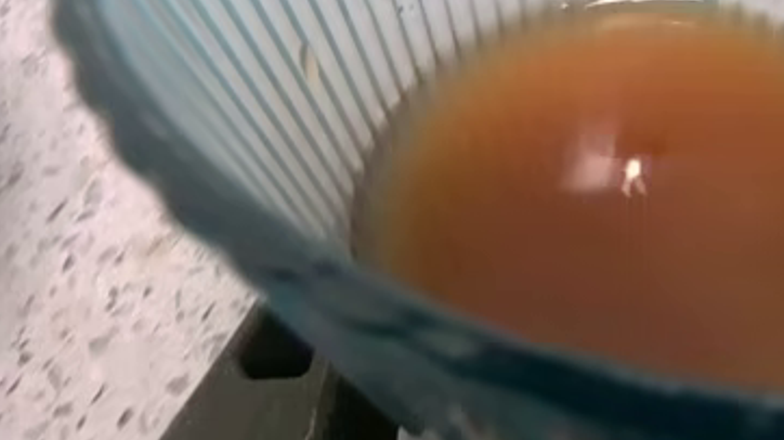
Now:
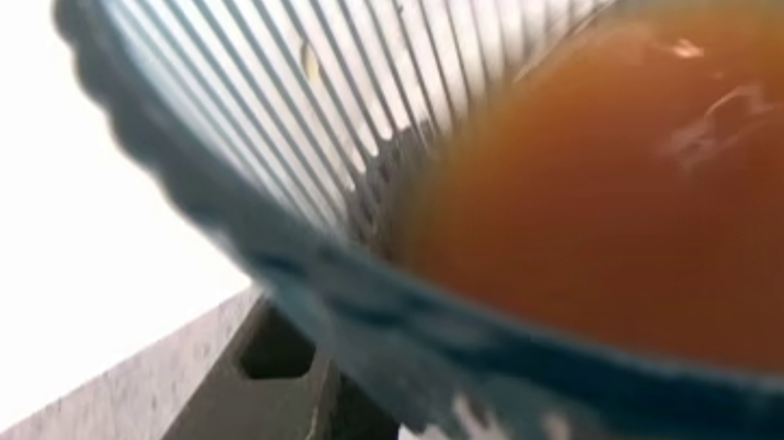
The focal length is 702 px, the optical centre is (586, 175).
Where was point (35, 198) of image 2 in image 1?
out of view
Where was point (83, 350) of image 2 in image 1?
out of view
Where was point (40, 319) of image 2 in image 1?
out of view
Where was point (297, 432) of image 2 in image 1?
on the gripper
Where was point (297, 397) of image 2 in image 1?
on the gripper
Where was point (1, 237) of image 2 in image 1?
out of view
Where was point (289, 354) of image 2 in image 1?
on the gripper
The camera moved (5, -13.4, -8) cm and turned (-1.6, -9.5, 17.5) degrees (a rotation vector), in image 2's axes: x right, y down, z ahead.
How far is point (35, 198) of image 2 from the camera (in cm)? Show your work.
In image 1: out of view, so can't triangulate
Depth ≈ 26.4 cm
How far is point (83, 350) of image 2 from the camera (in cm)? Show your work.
In image 1: out of view, so can't triangulate
Depth ≈ 32.0 cm
